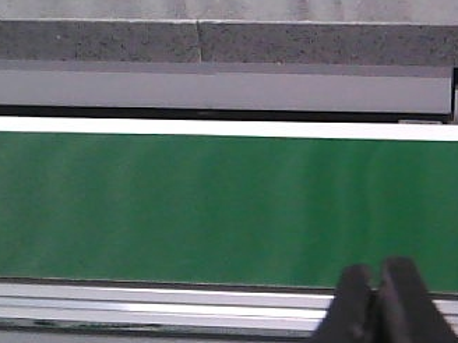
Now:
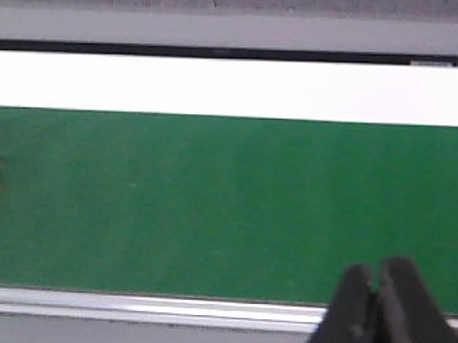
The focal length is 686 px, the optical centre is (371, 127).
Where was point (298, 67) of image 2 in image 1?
[284, 124]
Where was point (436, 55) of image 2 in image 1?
[424, 113]
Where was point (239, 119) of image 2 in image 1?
[219, 138]
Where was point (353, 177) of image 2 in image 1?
[338, 184]
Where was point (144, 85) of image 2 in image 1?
hidden
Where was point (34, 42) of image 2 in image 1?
[16, 105]
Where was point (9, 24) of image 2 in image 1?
out of view
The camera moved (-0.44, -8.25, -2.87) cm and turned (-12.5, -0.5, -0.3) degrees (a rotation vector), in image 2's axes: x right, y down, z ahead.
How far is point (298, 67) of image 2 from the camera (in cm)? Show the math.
In image 1: (284, 124)
Lens distortion: small
Without the rotation = (284, 124) rotated by (12.5, 0.5, 0.3) degrees = (288, -29)
Shift in y = -29 - 67 = -96 px
Pixels from centre = -29 - 127 = -156 px
Depth = (focal length × move down - pixels from centre × move ahead) / shift = (686 × (-8.25) - (-156) × (-2.87)) / (-96) = (-5659.5 - 447.72) / (-96) = -6107.22 / (-96) = 63.6 cm
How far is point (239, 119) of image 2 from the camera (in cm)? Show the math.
In image 1: (219, 138)
Lens distortion: small
Without the rotation = (219, 138) rotated by (12.5, 0.5, 0.3) degrees = (223, -14)
Shift in y = -14 - 119 = -133 px
Pixels from centre = -14 - 127 = -141 px
Depth = (focal length × move down - pixels from centre × move ahead) / shift = (686 × (-8.25) - (-141) × (-2.87)) / (-133) = (-5659.5 - 404.67) / (-133) = -6064.17 / (-133) = 45.6 cm
